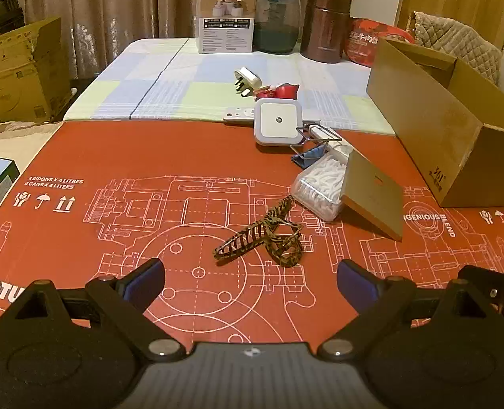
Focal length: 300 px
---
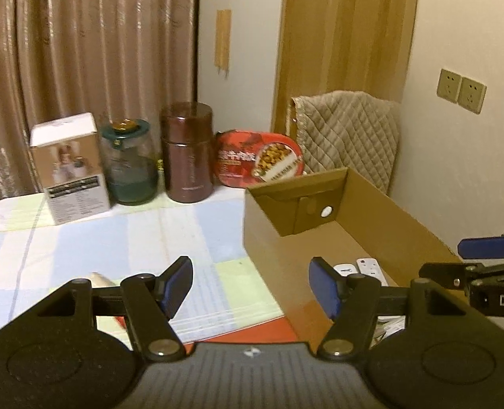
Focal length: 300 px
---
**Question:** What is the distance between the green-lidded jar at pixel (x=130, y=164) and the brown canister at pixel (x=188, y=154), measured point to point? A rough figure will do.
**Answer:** 12 centimeters

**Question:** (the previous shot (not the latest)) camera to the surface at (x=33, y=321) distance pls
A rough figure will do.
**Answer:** 6 centimeters

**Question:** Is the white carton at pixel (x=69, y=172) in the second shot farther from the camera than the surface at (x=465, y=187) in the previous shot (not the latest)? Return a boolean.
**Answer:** true

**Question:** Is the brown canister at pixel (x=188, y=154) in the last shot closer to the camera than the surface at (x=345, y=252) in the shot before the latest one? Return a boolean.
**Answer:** false

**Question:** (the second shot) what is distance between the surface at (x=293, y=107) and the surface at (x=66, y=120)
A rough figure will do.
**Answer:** 53 centimeters

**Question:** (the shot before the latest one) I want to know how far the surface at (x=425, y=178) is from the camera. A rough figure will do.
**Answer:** 37 centimeters

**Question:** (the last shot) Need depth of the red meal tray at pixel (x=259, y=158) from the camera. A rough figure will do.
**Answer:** 65 centimeters

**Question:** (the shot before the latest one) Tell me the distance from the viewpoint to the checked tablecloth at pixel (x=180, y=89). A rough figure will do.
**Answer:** 50 centimeters

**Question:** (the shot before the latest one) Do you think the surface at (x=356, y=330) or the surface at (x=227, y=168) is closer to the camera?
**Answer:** the surface at (x=356, y=330)

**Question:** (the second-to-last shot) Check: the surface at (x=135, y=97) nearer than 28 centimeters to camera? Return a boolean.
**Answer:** false

